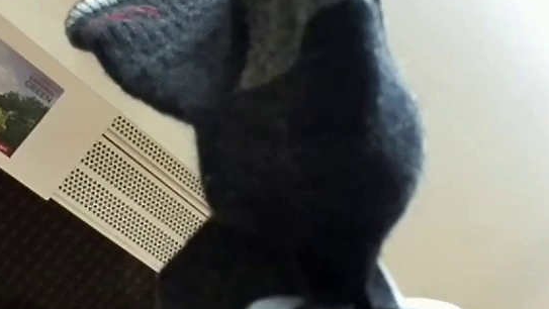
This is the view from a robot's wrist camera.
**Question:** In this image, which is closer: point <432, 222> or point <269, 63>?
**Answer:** point <269, 63>

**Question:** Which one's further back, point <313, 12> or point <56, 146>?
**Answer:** point <56, 146>

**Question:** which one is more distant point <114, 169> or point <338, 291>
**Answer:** point <114, 169>

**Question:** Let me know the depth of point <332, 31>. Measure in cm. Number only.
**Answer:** 12.3

